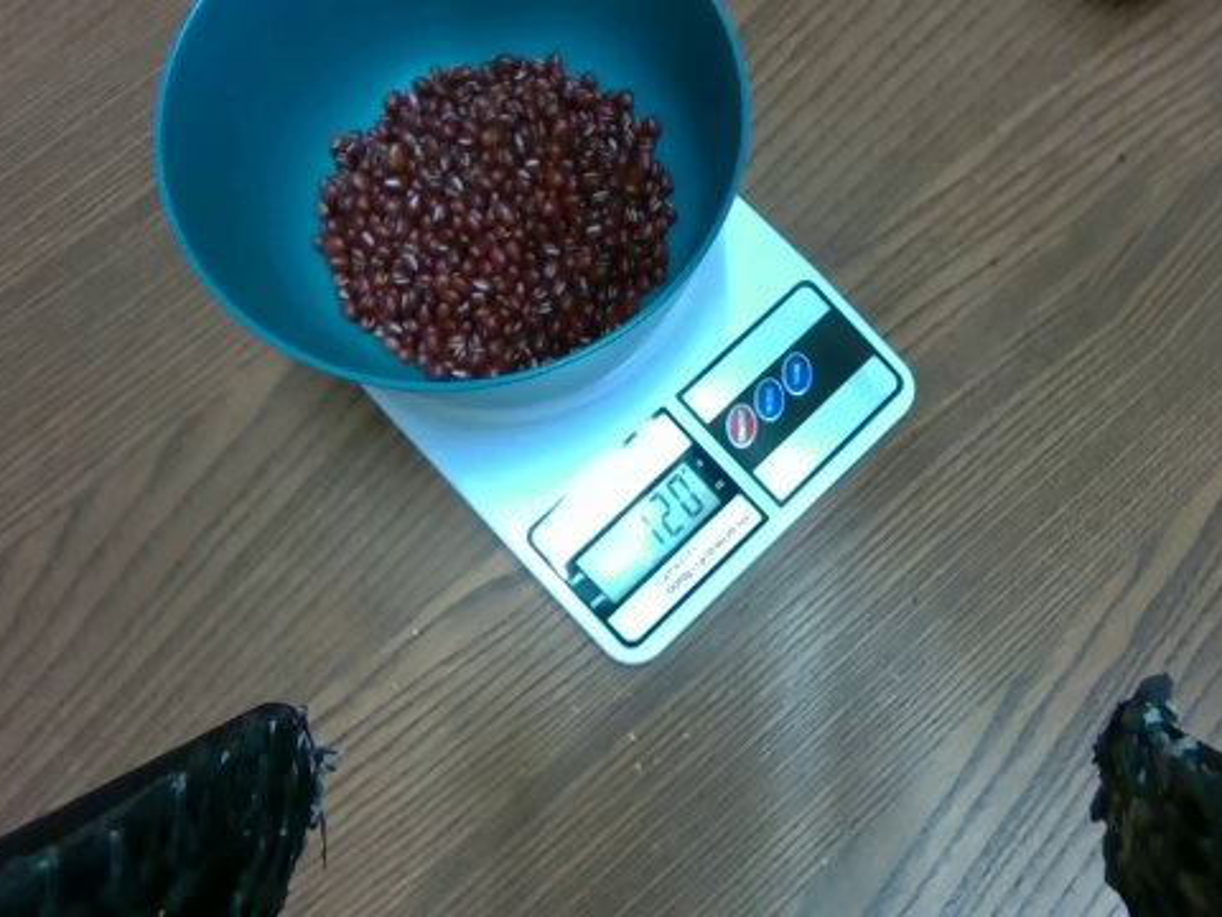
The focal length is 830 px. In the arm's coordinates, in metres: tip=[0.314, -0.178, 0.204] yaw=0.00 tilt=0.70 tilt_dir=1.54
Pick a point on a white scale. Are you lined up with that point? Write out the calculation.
White scale: at (645, 480)
Spot straight below the gripper: (700, 692)
Offset right in the picture ≈ -0.021 m
Offset up in the picture ≈ 0.074 m
Picture right, in the arm's axes = (cos(yaw), sin(yaw)) = (cos(0.00), sin(0.00)) = (1.000, 0.000)
Picture up, in the arm's axes = (-sin(yaw), cos(yaw)) = (0.000, 1.000)
Move = offset right × picture right + offset up × picture up = -0.021 × (1.000, 0.000) + 0.074 × (0.000, 1.000) = (-0.021, 0.074) m
Goal = tip + move = (0.314, -0.178) + (-0.021, 0.074) = (0.293, -0.104) m
Length of the move = √((-0.021)² + 0.074²) = 0.077 m
Lined up (within 0.02 m)? 0.077 ≥ 0.02, so no
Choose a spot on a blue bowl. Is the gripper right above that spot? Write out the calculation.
Blue bowl: at (283, 75)
Spot straight below the gripper: (700, 692)
Offset right in the picture ≈ -0.139 m
Offset up in the picture ≈ 0.195 m
Picture right, in the arm's axes = (cos(yaw), sin(yaw)) = (cos(0.00), sin(0.00)) = (1.000, 0.000)
Picture up, in the arm's axes = (-sin(yaw), cos(yaw)) = (0.000, 1.000)
Move = offset right × picture right + offset up × picture up = -0.139 × (1.000, 0.000) + 0.195 × (0.000, 1.000) = (-0.139, 0.195) m
Goal = tip + move = (0.314, -0.178) + (-0.139, 0.195) = (0.175, 0.017) m
Length of the move = √((-0.139)² + 0.195²) = 0.239 m
Lined up (within 0.02 m)? 0.239 ≥ 0.02, so no
